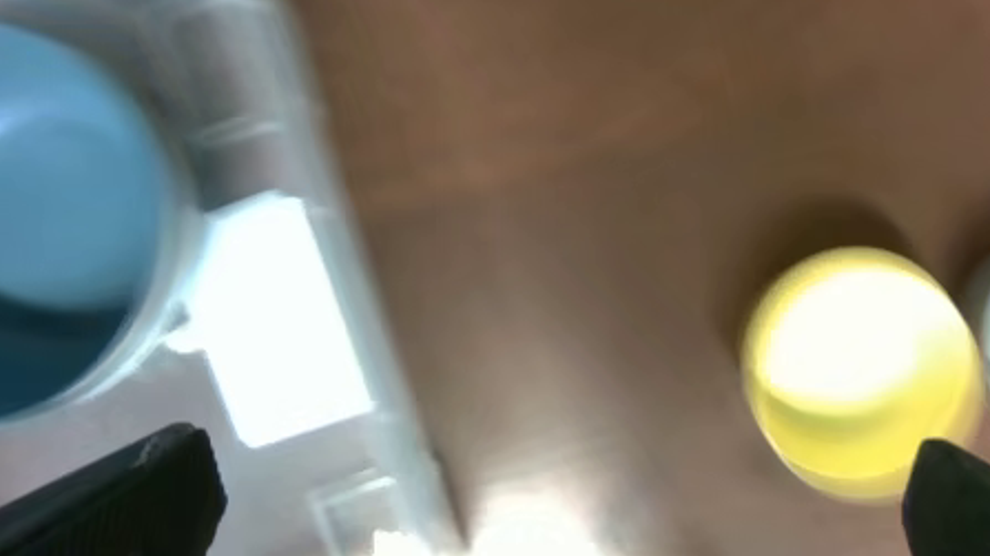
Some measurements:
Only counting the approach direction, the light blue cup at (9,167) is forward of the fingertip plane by 0.261 m.
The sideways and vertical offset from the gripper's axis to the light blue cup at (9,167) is 0.271 m to the left and 0.048 m down.
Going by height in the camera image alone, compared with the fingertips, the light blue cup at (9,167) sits higher.
